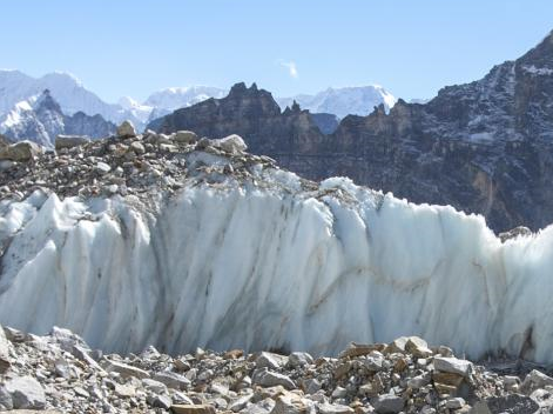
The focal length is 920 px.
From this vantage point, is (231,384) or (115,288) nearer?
(231,384)

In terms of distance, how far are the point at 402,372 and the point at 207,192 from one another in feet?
21.0

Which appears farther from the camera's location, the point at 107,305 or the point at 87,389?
the point at 107,305

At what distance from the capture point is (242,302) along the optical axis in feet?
57.7

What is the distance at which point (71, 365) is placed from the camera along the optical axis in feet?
34.5

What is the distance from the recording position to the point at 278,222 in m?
17.9

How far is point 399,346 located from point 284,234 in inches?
168

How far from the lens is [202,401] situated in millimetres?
11578

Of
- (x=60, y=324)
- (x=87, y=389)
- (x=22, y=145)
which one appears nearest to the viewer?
(x=87, y=389)

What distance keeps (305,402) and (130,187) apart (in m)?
8.37

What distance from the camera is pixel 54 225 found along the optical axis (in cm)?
1659

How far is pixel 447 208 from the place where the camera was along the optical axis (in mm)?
18891

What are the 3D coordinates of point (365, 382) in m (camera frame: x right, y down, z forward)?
(1.27, 2.49, 13.03)

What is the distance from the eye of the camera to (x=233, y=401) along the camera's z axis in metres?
11.9

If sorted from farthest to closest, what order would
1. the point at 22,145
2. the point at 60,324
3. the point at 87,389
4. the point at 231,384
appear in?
the point at 22,145, the point at 60,324, the point at 231,384, the point at 87,389

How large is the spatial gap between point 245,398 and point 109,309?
5.44 m

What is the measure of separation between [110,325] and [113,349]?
47 cm

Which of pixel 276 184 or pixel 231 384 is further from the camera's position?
pixel 276 184

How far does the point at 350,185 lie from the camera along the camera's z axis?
64.0 feet

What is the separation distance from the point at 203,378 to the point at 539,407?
17.5 ft

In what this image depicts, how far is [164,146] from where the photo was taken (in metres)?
19.2

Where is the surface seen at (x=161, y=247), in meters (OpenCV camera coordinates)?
(-2.19, 0.77, 17.40)

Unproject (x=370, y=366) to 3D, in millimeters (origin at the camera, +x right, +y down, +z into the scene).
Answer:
(1336, 2267, 13090)
